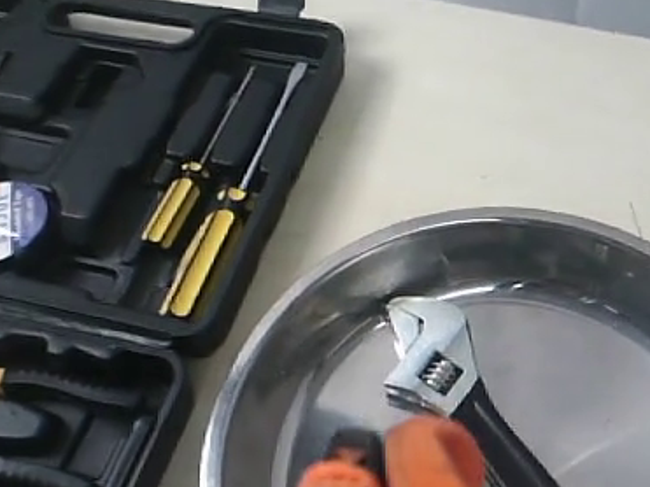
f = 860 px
**Question:** Please tell me the depth of the wrench at <505, 454> as seen from the camera.
**Answer:** 36.0cm or so.

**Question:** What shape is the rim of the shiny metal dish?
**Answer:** Round

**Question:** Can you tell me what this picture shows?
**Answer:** A black case holding yellow-handled screwdrivers lies on a pale surface beside a shiny metal dish with an adjustable wrench in it, with orange gripper tips at the bottom edge.

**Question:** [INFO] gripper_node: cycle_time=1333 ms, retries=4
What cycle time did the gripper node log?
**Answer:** 1333 ms

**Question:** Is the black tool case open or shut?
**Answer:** Open

